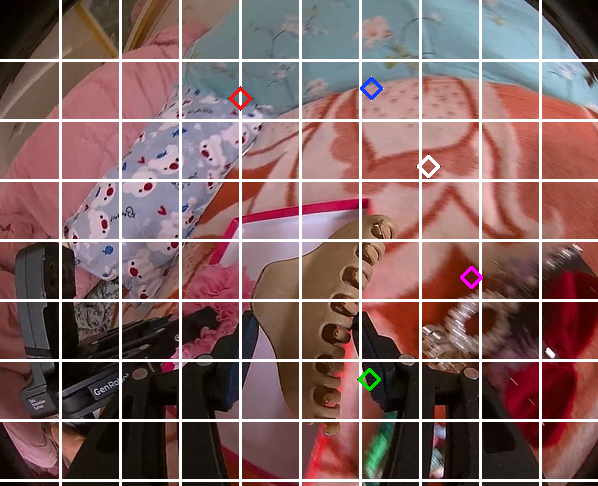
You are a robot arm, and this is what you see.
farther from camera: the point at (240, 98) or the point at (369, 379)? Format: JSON {"value": "point at (240, 98)"}
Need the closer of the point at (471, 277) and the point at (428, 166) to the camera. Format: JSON {"value": "point at (471, 277)"}
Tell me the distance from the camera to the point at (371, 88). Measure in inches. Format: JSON {"value_in": 12}
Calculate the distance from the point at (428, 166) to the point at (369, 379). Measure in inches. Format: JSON {"value_in": 11}
